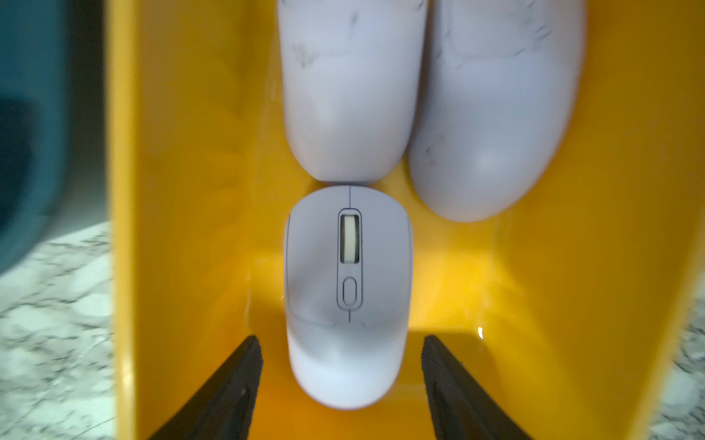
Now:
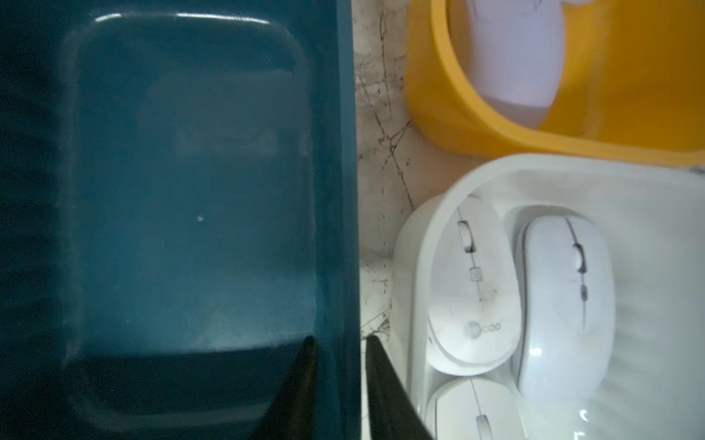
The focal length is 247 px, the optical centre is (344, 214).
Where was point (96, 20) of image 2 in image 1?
out of view
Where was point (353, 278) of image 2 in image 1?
moved
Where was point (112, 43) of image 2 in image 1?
out of view
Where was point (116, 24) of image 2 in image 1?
out of view
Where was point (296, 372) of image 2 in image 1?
on the gripper
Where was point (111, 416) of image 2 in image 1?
out of view
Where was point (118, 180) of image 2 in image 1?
out of view
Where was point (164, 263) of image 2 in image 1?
out of view
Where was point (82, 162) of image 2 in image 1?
out of view
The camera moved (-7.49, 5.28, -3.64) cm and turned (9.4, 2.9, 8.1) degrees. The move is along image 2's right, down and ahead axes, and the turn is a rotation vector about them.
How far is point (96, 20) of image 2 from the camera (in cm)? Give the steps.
Match in image 1: out of view, so can't triangulate
Estimated depth ≈ 13.4 cm
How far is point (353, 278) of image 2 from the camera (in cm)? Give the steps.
Match in image 1: it moved, so can't triangulate
Estimated depth ≈ 7.8 cm
